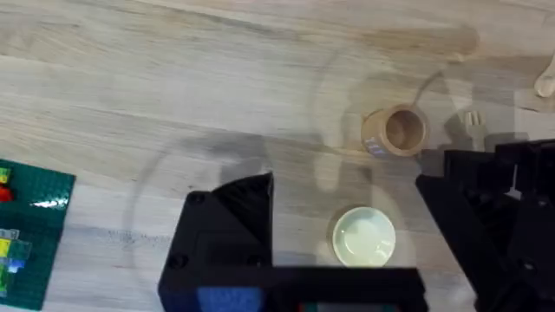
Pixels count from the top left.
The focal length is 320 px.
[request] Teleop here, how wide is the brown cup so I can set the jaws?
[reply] 7.4 cm
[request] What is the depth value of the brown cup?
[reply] 39.1 cm
